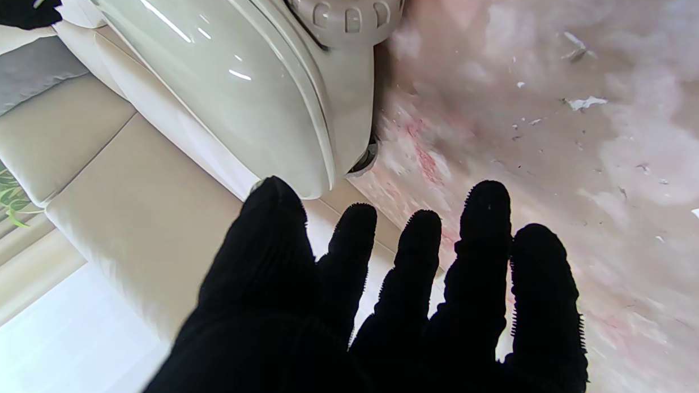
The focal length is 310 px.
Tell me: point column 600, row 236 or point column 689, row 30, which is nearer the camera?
point column 689, row 30
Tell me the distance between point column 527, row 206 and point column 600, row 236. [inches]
1.7
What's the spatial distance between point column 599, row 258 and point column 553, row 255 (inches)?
4.6
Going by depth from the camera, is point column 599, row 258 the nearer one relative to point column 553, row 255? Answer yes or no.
No.
